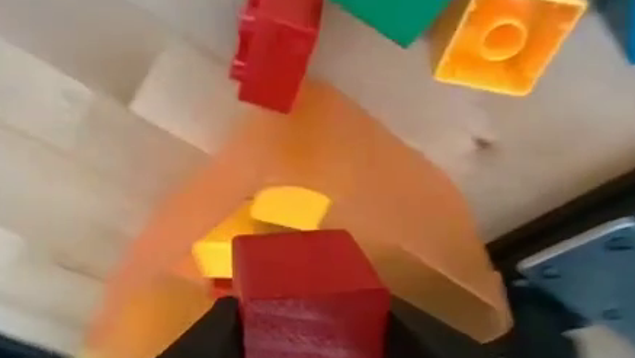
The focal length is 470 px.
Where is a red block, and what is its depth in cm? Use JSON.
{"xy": [314, 296], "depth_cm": 9.2}
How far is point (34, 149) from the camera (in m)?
0.239
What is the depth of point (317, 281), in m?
0.097
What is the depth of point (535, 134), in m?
0.194
